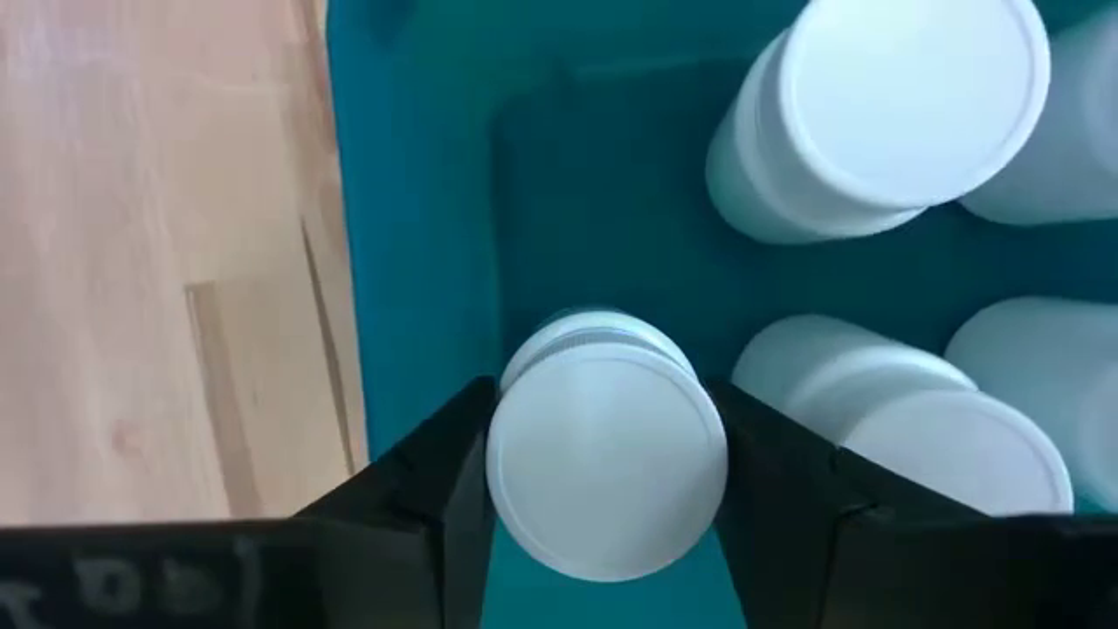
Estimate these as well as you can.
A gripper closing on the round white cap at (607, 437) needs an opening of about 4 cm.
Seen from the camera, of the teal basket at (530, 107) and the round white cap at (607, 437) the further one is the teal basket.
